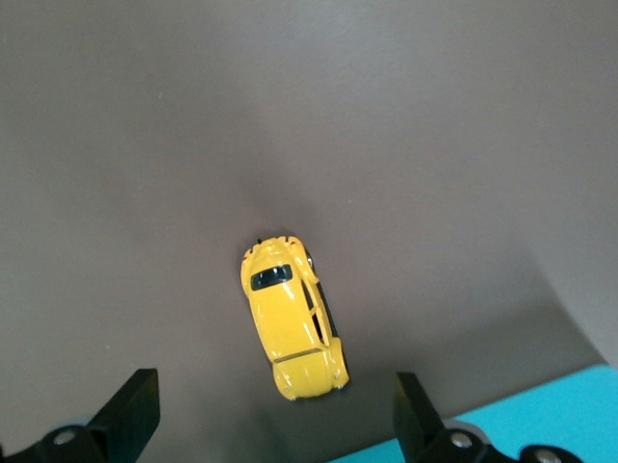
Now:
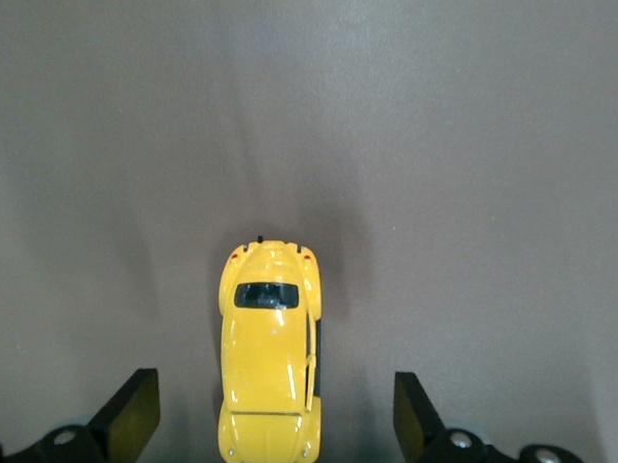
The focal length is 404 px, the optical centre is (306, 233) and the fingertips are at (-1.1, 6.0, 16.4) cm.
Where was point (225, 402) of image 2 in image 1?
[270, 356]
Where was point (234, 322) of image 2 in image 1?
[257, 302]
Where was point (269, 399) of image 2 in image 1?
[297, 345]
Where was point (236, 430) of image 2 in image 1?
[284, 373]
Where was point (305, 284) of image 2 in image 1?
[296, 261]
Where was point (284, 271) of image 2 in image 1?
[279, 257]
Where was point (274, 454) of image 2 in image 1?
[315, 383]
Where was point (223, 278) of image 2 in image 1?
[242, 275]
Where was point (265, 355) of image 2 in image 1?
[284, 318]
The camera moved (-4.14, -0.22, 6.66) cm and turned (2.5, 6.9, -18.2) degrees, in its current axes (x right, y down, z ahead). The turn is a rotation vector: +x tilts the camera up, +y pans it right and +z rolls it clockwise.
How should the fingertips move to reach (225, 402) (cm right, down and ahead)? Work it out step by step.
Same point in image 1: (270, 356)
Lens distortion: small
Corrected for the turn = (270, 356) rotated by (-2.5, -6.9, 18.2) degrees = (179, 352)
Disparity in y = 352 - 402 = -50 px
Pixels from centre = 352 - 233 = 119 px
Depth = (focal length * move down - pixels from centre * move ahead) / disparity = (404 * (-0.22) - 119 * 6.66) / (-50) = (-88.88 - 792.54) / (-50) = -881.42 / (-50) = 17.6 cm
Right of the camera = (x - centre x) * depth / focal length = (225 - 306) * 17.6 / 404 = -3.5 cm
Down from the camera = (y - centre y) * depth / focal length = (402 - 233) * 17.6 / 404 = 7.4 cm
Offset = (right, down, depth) - fingertips = (-3.5, 7.4, 17.6) - (-1.1, 6.0, 16.4) = (-2.4, 1.4, 1.2) cm
Between the fingers? maybe
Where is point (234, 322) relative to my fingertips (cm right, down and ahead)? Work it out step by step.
Same point in image 1: (257, 302)
Lens distortion: small
Corrected for the turn = (257, 302) rotated by (-2.5, -6.9, 18.2) degrees = (184, 295)
Disparity in x = 184 - 234 = -50 px
Pixels from centre = 184 - 306 = -122 px
Depth = (focal length * move right - pixels from centre * move ahead) / disparity = (404 * (-4.14) - (-122) * 6.66) / (-50) = (-1672.56 - (-812.52)) / (-50) = -860.04 / (-50) = 17.2 cm
Right of the camera = (x - centre x) * depth / focal length = (234 - 306) * 17.2 / 404 = -3.1 cm
Down from the camera = (y - centre y) * depth / focal length = (322 - 233) * 17.2 / 404 = 3.8 cm
Offset = (right, down, depth) - fingertips = (-3.1, 3.8, 17.2) - (-1.1, 6.0, 16.4) = (-2.0, -2.2, 0.8) cm
Between the fingers? no
